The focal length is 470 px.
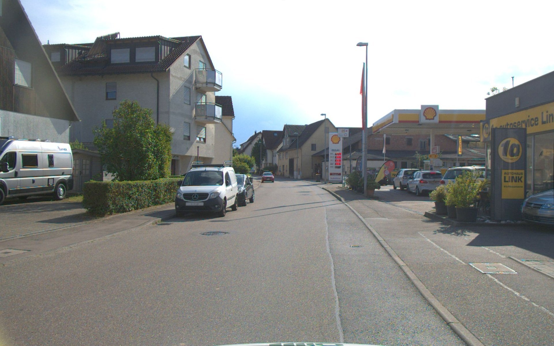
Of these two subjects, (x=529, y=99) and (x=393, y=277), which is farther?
(x=529, y=99)

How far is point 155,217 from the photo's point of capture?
50.4 feet

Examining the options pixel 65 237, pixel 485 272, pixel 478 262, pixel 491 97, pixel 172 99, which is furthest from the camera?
pixel 172 99

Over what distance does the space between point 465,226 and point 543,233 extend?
188 centimetres

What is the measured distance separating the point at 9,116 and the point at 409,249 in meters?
20.1

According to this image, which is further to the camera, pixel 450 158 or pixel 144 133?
pixel 450 158

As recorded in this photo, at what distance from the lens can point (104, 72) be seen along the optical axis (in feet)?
119

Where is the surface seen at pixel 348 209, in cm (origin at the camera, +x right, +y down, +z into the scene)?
(286, 158, 1978)

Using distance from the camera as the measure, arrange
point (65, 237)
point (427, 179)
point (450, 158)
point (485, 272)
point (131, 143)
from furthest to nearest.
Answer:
1. point (450, 158)
2. point (427, 179)
3. point (131, 143)
4. point (65, 237)
5. point (485, 272)

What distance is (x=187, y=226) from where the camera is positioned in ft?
45.6

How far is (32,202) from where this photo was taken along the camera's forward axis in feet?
65.0

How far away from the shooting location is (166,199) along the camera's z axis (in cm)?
2063

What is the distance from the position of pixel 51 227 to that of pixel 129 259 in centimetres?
556

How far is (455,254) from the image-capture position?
28.1ft

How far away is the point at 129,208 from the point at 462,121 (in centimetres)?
2385

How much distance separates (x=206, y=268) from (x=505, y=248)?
5955mm

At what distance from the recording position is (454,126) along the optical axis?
34988 mm

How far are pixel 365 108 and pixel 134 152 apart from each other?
1569 centimetres

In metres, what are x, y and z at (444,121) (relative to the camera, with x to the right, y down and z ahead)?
(11.05, -3.12, 31.54)

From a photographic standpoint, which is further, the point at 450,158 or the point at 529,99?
the point at 450,158

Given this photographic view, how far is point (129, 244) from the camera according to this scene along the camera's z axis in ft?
33.7

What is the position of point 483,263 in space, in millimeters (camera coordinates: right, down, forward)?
(3348, 1470, 7739)

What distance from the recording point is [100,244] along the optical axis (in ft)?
33.0
